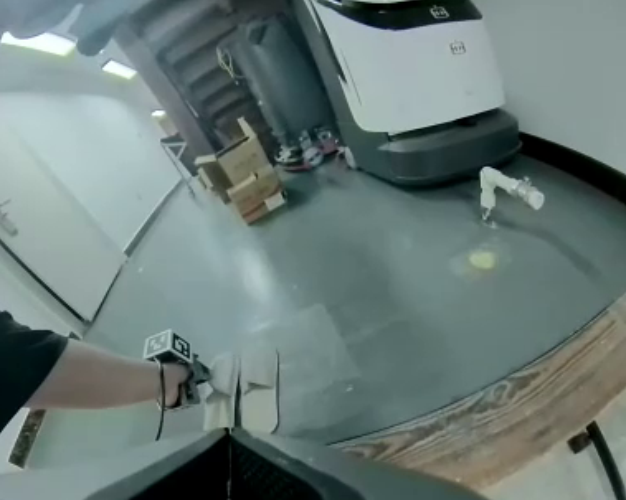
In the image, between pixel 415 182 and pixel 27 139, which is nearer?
pixel 415 182

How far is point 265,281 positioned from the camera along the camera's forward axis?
0.928 metres

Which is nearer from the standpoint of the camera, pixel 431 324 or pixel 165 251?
pixel 431 324

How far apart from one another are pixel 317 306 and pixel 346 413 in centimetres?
33.1

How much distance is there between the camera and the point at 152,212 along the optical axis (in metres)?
2.955

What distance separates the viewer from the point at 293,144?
1788 millimetres

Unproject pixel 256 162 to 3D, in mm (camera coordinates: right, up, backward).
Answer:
(-298, 507, -1408)

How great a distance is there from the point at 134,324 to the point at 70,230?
1211 mm

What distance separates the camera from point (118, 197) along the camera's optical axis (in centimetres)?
229.4

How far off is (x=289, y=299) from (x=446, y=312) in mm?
449

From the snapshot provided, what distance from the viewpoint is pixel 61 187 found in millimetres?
1462

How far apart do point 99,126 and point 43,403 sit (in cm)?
381.7

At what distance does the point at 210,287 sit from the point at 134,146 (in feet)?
12.150

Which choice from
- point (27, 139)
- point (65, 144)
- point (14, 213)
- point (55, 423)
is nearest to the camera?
point (55, 423)

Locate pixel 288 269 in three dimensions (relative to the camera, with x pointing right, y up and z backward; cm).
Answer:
(-9.0, -7.3, -94.0)

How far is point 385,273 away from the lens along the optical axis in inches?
30.15

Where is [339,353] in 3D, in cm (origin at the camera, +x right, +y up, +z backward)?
(7.2, -24.6, -58.3)

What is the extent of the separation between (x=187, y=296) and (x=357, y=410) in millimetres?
909

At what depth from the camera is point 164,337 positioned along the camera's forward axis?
0.421m

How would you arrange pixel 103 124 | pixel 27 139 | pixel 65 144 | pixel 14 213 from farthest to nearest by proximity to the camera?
pixel 103 124, pixel 65 144, pixel 27 139, pixel 14 213

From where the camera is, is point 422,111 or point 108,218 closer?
point 422,111

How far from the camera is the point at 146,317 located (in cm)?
102.2

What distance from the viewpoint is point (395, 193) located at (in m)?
1.123
